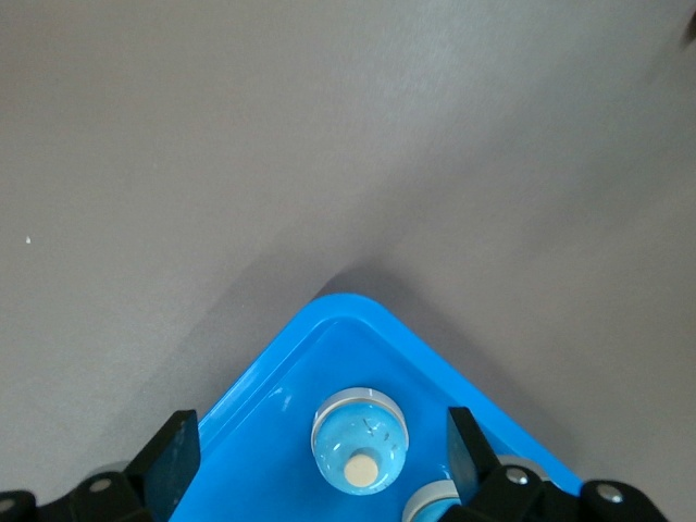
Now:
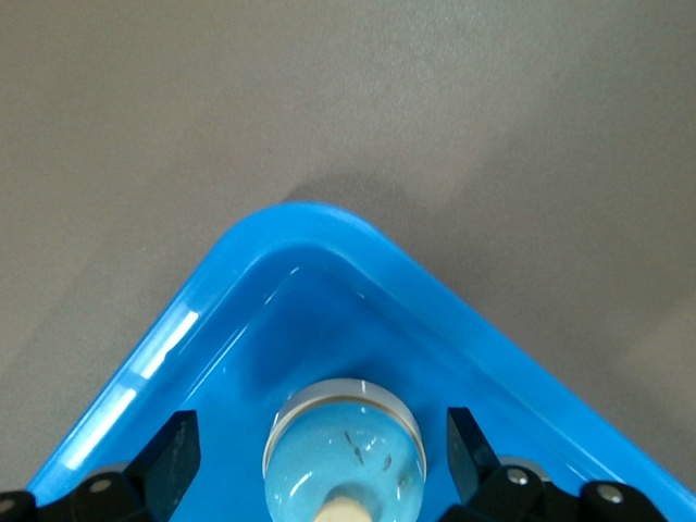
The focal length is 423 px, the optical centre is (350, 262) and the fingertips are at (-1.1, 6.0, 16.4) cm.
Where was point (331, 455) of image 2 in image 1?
[354, 432]
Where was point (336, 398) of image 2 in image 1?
[356, 399]
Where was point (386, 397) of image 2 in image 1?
[384, 398]
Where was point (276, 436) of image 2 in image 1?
[320, 421]
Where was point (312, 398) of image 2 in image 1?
[342, 399]
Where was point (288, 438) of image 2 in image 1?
[328, 422]
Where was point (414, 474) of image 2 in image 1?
[401, 444]
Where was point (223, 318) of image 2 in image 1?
[292, 355]
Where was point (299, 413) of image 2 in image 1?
[334, 408]
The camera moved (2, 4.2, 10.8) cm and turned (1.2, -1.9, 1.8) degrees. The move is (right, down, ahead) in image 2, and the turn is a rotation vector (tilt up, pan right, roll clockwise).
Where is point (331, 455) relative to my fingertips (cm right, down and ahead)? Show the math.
Match in image 1: (354, 432)
Lens distortion: small
With the camera's turn undone = (354, 432) rotated by (-1.2, 1.9, -1.8) degrees = (374, 442)
Parallax in x = 374 - 331 = 43 px
Pixels from centre = 374 - 350 = 24 px
Depth = (focal length * move right - pixels from centre * move ahead) / parallax = (423 * 2 - 24 * 10.8) / 43 = (846 - 259.2) / 43 = 586.8 / 43 = 13.6 cm
Right of the camera = (x - centre x) * depth / focal length = (331 - 350) * 13.6 / 423 = -0.6 cm
Down from the camera = (y - centre y) * depth / focal length = (455 - 262) * 13.6 / 423 = 6.2 cm
Offset = (right, down, depth) - fingertips = (-0.6, 6.2, 13.6) - (-1.1, 6.0, 16.4) = (0.5, 0.2, -2.8) cm
If I closed now, would that point be between the fingertips? maybe
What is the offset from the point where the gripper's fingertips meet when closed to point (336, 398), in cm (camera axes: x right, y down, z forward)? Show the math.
Match in image 1: (356, 399)
Lens distortion: small
With the camera's turn undone = (356, 399) rotated by (-1.2, 1.9, -1.8) degrees = (375, 409)
Parallax in x = 375 - 336 = 39 px
Pixels from centre = 375 - 350 = 25 px
Depth = (focal length * move right - pixels from centre * move ahead) / parallax = (423 * 2 - 25 * 10.8) / 39 = (846 - 270) / 39 = 576 / 39 = 14.8 cm
Right of the camera = (x - centre x) * depth / focal length = (336 - 350) * 14.8 / 423 = -0.5 cm
Down from the camera = (y - centre y) * depth / focal length = (398 - 262) * 14.8 / 423 = 4.8 cm
Offset = (right, down, depth) - fingertips = (-0.5, 4.8, 14.8) - (-1.1, 6.0, 16.4) = (0.6, -1.2, -1.6) cm
If I closed now, would that point be between the fingertips? maybe
